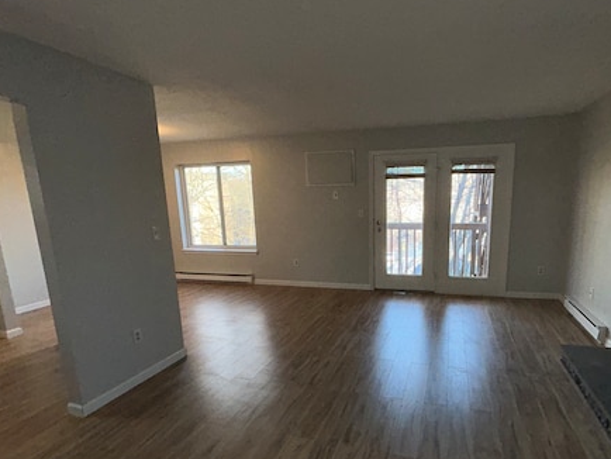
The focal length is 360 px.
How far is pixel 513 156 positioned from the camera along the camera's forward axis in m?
4.51

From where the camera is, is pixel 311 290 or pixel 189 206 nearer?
pixel 311 290

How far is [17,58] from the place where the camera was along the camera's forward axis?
7.74 ft

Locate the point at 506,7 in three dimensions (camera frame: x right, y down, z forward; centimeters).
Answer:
(101, -108, 180)

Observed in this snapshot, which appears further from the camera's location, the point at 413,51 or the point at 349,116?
the point at 349,116

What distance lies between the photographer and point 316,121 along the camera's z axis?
472 cm

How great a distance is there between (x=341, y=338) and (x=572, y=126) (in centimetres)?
387

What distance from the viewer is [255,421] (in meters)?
2.30

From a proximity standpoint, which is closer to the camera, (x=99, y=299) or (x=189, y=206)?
(x=99, y=299)

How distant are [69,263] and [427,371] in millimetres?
2724

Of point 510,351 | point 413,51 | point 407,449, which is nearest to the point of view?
point 407,449

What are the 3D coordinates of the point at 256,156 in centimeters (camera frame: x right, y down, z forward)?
(-72, -110, 598)

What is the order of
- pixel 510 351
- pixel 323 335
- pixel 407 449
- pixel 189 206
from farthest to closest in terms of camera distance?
pixel 189 206 > pixel 323 335 > pixel 510 351 > pixel 407 449

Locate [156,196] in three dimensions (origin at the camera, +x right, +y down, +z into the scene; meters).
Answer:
(-1.21, -0.25, 3.21)

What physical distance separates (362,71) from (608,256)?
284 cm

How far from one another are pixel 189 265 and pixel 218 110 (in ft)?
11.5

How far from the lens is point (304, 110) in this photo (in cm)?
410

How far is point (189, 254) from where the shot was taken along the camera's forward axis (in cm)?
671

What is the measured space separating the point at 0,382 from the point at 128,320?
1.29 meters

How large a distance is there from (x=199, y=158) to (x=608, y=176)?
18.7 ft

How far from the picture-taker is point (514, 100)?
362 centimetres

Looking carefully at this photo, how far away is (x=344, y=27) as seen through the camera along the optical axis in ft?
6.84

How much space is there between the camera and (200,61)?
2.64 metres
